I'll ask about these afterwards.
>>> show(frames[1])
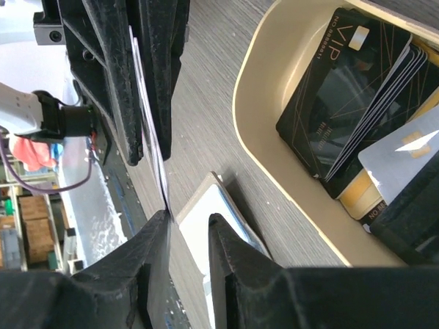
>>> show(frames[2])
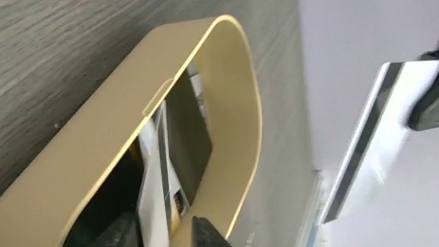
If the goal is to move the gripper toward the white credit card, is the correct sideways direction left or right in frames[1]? right
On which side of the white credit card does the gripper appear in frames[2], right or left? left
